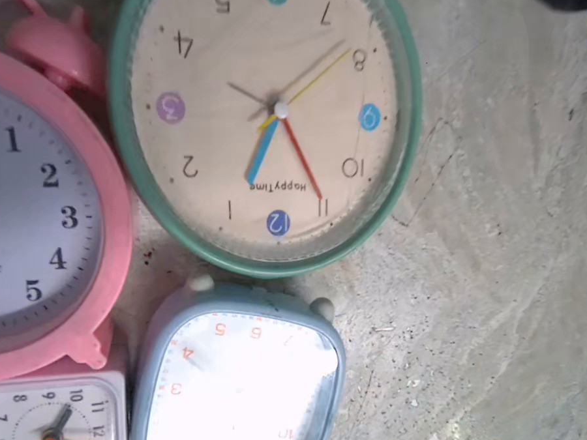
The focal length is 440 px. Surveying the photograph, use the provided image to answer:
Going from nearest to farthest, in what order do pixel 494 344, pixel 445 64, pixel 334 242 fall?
pixel 334 242
pixel 445 64
pixel 494 344

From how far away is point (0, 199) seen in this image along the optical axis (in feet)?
0.543

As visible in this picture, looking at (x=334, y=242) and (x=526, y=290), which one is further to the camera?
(x=526, y=290)

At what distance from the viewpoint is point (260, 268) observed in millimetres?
189

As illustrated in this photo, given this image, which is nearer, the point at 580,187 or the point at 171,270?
the point at 171,270

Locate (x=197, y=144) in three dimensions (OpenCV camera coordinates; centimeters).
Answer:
(-3.8, -2.7, 18.2)

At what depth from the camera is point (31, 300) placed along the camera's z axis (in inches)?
6.67

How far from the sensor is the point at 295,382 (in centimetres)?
20.7

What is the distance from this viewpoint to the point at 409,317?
0.251m

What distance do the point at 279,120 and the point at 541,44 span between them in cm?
16.7

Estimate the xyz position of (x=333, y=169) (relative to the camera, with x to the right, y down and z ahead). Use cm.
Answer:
(1.8, -2.0, 20.0)

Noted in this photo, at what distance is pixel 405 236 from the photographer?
9.67 inches

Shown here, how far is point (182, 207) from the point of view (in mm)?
181

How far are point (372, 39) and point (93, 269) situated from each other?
5.74 inches

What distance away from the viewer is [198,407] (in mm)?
194

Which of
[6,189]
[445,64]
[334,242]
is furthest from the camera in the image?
[445,64]

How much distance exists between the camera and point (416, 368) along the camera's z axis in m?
0.257

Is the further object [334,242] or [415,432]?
[415,432]

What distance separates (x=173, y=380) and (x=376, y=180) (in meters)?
0.125

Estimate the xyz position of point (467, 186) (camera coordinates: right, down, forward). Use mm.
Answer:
(100, -16, 254)

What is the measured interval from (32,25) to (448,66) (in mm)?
189

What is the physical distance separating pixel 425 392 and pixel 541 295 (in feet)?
0.319
